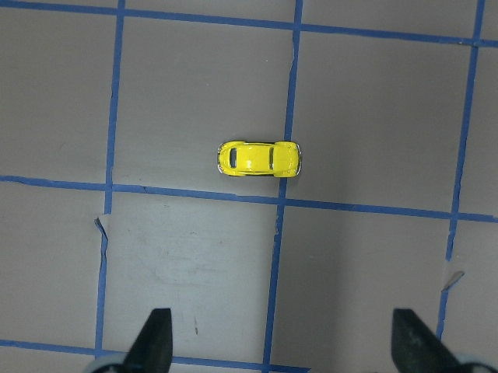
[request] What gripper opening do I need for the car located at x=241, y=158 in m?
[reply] 0.043 meters
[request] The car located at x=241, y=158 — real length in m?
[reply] 0.111 meters
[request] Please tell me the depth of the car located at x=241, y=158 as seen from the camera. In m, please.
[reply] 0.469 meters
